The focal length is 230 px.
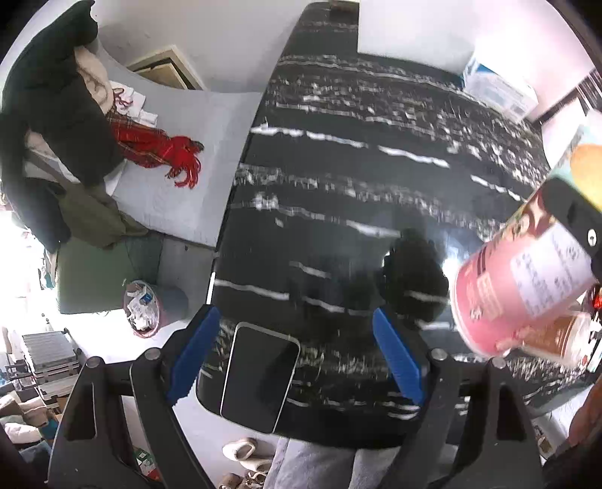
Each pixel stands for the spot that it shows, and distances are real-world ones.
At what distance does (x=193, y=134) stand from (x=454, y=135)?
0.68 m

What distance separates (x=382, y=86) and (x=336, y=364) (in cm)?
35.3

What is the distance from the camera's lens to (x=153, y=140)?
0.55m

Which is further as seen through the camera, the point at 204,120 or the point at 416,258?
the point at 204,120

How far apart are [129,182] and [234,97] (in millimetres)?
423

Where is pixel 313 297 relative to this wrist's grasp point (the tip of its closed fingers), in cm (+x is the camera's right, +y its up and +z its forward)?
(1.7, -2.4, 10.3)

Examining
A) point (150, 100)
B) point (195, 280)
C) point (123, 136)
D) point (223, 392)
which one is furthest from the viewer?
point (195, 280)

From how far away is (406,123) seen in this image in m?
0.24

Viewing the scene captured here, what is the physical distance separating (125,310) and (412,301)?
1.08 metres

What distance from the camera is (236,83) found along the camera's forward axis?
666 millimetres

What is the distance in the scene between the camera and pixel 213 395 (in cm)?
23.4

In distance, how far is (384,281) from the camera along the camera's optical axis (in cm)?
22.5

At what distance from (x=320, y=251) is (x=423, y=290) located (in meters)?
0.12

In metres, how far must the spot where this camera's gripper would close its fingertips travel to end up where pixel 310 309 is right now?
0.11

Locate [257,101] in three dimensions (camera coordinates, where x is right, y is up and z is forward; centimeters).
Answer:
(-11.9, 42.6, 60.9)

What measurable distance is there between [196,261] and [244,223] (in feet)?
3.02

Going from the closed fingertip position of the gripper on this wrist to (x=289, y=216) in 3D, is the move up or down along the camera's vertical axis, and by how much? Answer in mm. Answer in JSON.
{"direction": "up", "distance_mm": 61}

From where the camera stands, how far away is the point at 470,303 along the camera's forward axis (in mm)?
119

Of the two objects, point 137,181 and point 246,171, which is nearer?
point 246,171

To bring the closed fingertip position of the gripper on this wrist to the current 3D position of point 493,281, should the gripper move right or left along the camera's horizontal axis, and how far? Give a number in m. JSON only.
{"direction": "right", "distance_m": 0.120}

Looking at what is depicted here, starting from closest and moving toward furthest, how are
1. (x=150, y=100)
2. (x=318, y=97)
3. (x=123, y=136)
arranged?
(x=318, y=97) < (x=123, y=136) < (x=150, y=100)

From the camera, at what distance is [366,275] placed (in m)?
0.23

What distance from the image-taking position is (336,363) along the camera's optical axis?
0.22 metres

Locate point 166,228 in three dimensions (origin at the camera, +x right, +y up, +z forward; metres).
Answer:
(-0.383, 0.037, 0.601)

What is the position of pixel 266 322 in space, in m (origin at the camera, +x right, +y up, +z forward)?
(-0.033, -0.088, 0.237)

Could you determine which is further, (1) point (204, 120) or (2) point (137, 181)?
(1) point (204, 120)

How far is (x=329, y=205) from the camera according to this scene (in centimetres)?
24.2
